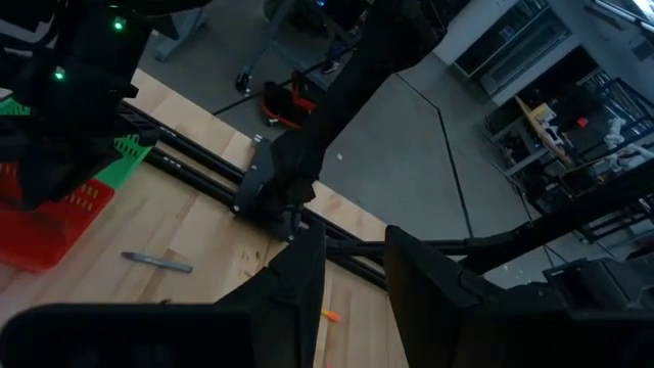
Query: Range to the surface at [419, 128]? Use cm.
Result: 398.5 centimetres
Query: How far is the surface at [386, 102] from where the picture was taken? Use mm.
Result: 3792 millimetres
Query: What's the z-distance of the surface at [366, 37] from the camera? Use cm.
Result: 38.1 centimetres
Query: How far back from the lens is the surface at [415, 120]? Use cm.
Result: 405.6 centimetres
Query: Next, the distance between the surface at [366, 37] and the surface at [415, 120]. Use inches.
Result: 152.2 inches
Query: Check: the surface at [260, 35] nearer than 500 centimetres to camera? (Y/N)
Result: Y
